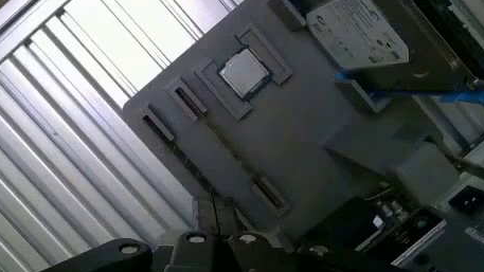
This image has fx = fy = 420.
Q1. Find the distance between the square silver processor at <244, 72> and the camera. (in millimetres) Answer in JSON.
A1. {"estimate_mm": 356}

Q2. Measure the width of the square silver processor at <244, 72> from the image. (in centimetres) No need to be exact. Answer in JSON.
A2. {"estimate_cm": 3}

